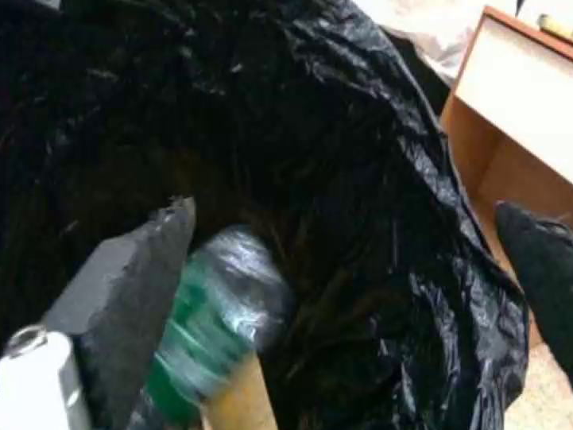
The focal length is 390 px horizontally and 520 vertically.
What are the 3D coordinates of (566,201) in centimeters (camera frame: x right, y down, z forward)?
(74.8, -2.7, 97.9)

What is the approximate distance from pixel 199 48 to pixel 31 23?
0.254 feet

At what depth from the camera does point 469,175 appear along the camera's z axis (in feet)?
3.547

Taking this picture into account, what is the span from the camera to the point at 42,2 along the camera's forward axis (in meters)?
0.154

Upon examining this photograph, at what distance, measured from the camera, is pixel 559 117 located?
723 millimetres

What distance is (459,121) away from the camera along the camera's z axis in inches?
37.78

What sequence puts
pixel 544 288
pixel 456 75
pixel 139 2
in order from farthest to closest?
1. pixel 456 75
2. pixel 139 2
3. pixel 544 288

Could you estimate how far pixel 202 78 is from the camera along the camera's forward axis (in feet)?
0.740

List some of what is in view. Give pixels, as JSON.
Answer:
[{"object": "green label", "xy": [211, 319]}, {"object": "brown paper bag", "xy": [239, 416]}]

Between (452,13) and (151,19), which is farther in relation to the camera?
(452,13)

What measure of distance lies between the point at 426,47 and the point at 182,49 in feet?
2.696

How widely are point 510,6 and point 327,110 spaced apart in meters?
1.109

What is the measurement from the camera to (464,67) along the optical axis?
0.897 metres

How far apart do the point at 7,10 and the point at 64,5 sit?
0.024 meters

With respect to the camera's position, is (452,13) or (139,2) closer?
(139,2)

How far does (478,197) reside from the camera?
1148mm

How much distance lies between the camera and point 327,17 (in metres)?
0.213

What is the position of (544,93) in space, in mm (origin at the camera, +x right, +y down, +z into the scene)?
(522, -185, 745)
